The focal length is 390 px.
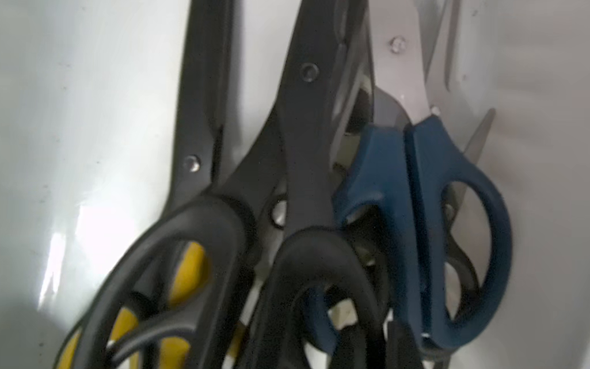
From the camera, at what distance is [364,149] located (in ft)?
0.350

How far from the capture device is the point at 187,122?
12.0 centimetres

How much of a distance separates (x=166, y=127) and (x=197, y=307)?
52 mm

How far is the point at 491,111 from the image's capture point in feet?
0.446

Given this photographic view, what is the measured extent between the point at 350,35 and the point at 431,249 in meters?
0.062

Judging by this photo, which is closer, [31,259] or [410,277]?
[410,277]

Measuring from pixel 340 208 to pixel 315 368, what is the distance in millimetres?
61

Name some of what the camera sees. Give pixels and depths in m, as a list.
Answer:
- scissors (312, 129): 0.104 m

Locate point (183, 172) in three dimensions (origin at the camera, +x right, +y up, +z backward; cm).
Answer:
(-3.2, 0.4, -12.1)

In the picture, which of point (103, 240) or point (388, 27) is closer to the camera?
point (388, 27)

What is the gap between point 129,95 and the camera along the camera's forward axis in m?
0.125

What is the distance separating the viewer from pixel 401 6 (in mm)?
102

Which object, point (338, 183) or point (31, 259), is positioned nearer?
point (338, 183)

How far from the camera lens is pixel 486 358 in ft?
0.447

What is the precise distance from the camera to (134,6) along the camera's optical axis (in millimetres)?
117

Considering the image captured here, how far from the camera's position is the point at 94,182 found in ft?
0.427

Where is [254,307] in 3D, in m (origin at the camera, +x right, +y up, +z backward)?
(-0.010, -0.032, -0.117)

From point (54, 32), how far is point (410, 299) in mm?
123
